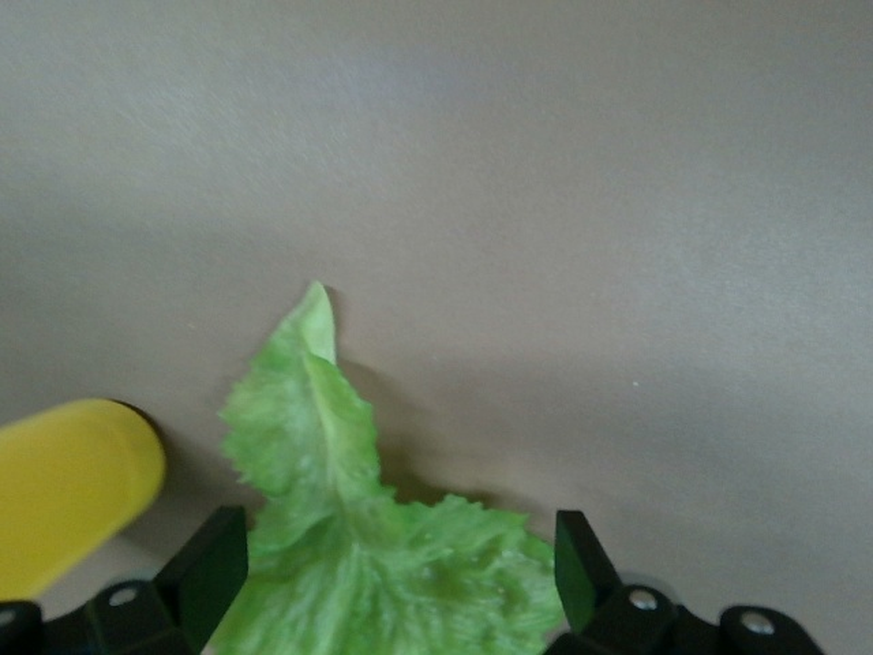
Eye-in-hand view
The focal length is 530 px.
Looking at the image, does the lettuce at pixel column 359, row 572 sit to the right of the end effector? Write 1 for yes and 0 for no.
0
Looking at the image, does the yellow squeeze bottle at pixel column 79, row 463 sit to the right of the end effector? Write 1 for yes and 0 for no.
0
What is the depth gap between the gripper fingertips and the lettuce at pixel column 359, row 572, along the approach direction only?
Still 2.0cm.
